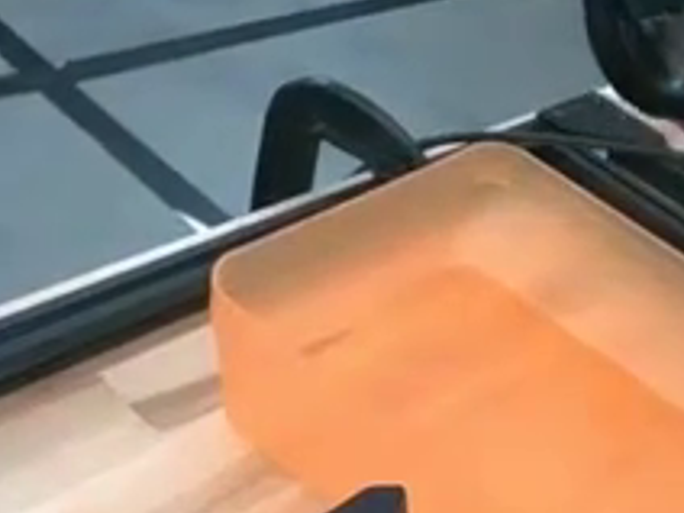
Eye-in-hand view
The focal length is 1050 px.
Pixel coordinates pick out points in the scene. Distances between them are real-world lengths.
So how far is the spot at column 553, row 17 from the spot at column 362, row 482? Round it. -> around 270 centimetres
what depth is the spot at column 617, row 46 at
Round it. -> around 35 centimetres
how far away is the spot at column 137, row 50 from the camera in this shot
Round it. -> around 239 centimetres
